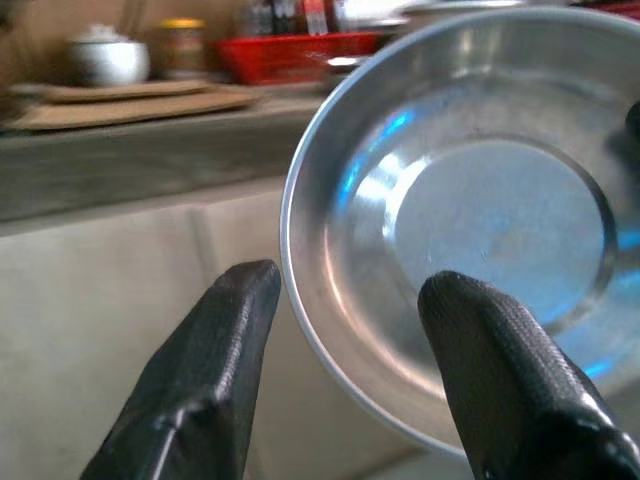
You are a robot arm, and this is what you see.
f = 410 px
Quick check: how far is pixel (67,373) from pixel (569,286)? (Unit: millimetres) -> 569
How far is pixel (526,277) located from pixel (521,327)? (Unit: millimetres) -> 111
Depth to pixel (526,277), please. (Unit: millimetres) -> 168
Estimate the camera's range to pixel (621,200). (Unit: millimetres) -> 163
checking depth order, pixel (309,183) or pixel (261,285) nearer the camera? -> pixel (261,285)
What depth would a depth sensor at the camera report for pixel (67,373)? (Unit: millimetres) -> 515
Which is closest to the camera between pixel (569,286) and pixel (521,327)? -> pixel (521,327)
